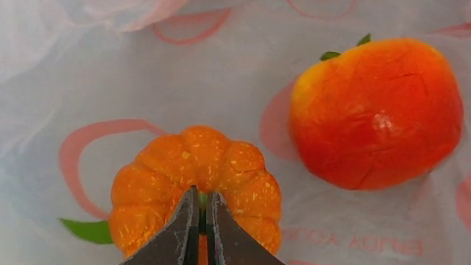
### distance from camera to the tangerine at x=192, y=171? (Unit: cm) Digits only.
15.7

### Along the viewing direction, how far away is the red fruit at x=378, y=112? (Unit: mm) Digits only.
157

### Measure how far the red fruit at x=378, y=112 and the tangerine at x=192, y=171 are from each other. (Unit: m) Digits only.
0.080

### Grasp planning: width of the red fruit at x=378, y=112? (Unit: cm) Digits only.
7.4

